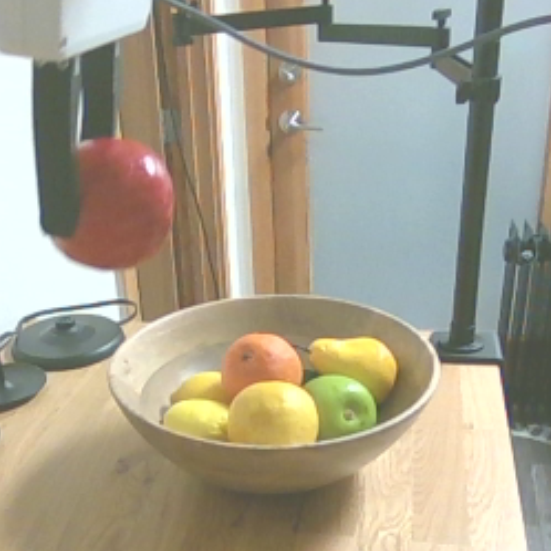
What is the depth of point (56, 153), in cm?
46.1
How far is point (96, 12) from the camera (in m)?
0.427
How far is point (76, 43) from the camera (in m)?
0.401
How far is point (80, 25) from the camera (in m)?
0.404
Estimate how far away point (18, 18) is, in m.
0.380
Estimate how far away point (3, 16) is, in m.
0.381
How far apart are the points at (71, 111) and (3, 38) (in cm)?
6.4
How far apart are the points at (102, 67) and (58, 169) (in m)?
0.088
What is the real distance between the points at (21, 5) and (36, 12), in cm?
0.7
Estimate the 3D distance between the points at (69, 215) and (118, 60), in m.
0.110
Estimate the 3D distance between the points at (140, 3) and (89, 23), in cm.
12.1
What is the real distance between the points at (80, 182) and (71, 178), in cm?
0.8
